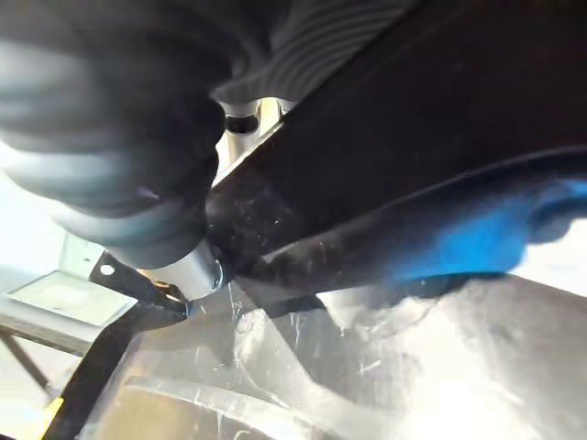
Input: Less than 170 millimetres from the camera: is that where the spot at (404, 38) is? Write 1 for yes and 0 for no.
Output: 1
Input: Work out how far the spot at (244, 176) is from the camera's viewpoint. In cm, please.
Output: It's roughly 12.5 centimetres from the lens.
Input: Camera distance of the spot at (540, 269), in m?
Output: About 0.097 metres.
